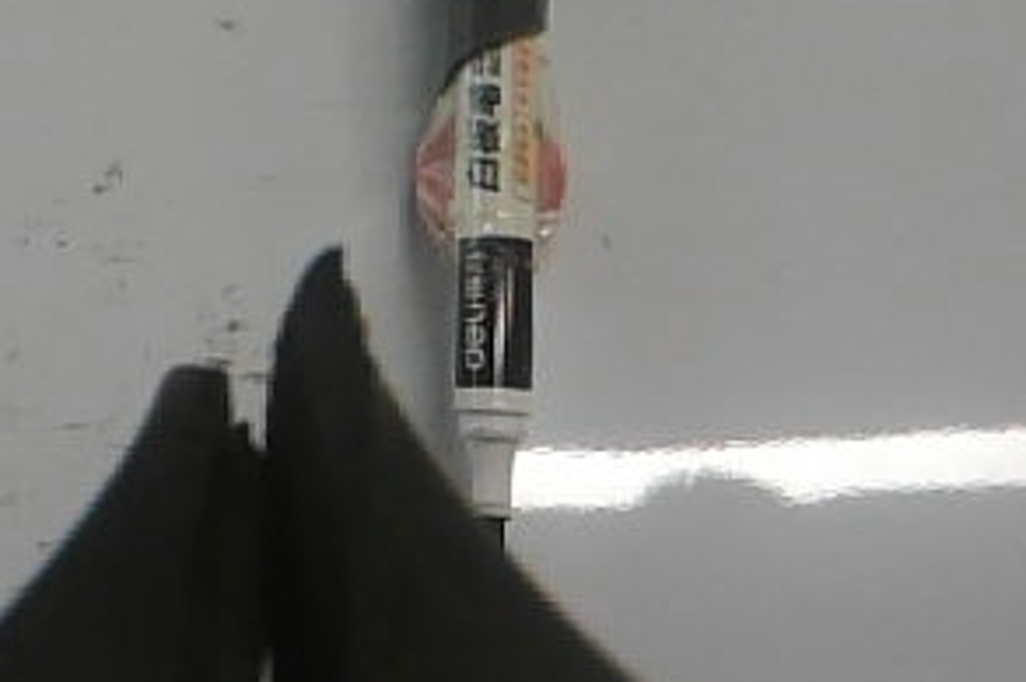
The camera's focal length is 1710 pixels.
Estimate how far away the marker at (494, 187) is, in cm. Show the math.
True size ≈ 2.8 cm
Edges: (418, 187), (562, 187)
Size in pixels = 562 - 418 = 144 px
Distance = focal length × true size / size in pixels = 1710 × 2.8 / 144 = 33.2 cm
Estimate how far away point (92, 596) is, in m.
0.088
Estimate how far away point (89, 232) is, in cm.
35.2
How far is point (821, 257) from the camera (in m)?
0.342
